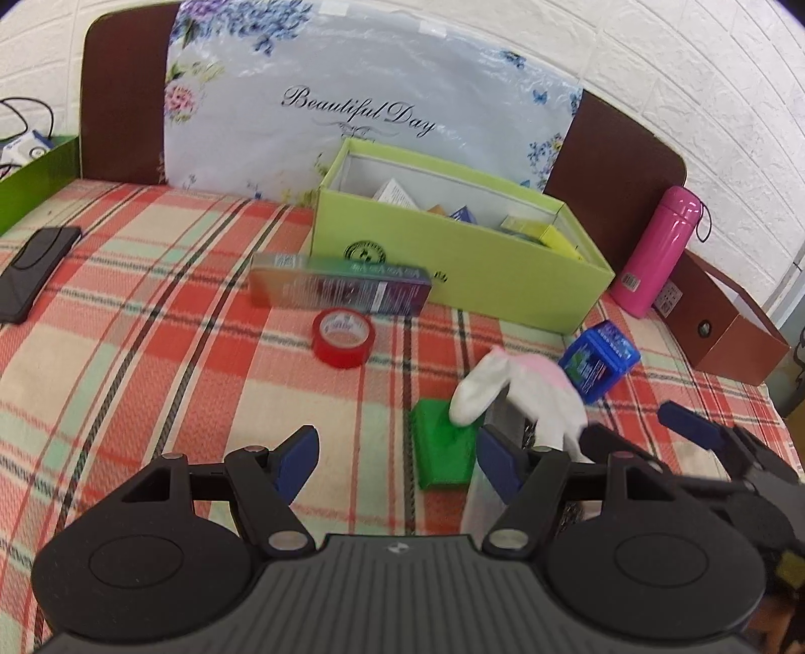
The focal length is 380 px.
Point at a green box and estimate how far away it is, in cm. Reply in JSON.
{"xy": [487, 271], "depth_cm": 31.7}
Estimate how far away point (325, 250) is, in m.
0.306
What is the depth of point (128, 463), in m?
0.171
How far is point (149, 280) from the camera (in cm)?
27.2
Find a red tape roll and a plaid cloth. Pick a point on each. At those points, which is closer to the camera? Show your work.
Red tape roll: pixel (342, 332), depth ≈ 26.9 cm
Plaid cloth: pixel (144, 350), depth ≈ 22.7 cm
Comparison: 22.7 < 26.9
Closer: plaid cloth
